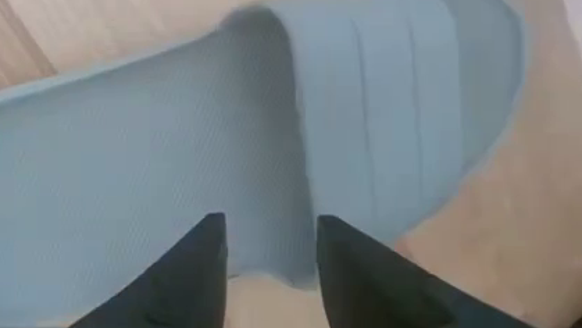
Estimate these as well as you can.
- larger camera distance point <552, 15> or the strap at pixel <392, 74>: point <552, 15>
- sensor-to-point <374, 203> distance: 15.0 cm
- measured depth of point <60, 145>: 13.5 cm
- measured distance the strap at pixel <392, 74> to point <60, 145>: 10.8 cm
